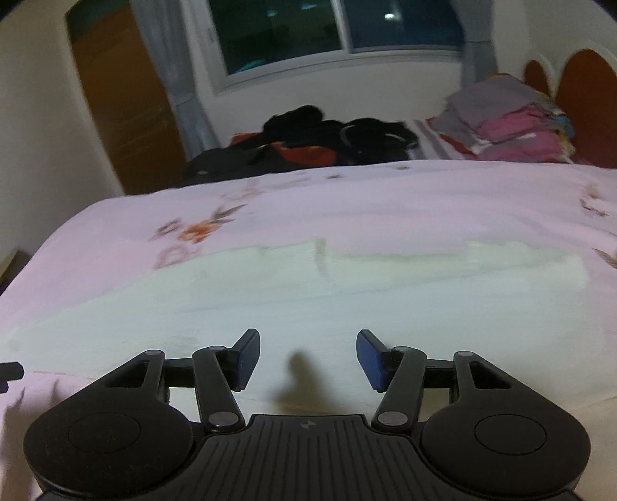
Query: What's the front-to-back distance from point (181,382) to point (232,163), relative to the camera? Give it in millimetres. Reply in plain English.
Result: 933 mm farther.
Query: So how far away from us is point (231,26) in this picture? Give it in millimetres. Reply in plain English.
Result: Estimated at 1312 mm.
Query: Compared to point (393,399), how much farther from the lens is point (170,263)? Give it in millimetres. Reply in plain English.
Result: 248 mm, approximately.
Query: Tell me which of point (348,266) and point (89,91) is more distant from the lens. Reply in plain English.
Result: Point (89,91) sits farther back.
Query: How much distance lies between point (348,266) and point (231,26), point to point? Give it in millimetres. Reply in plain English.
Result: Looks like 1933 mm.
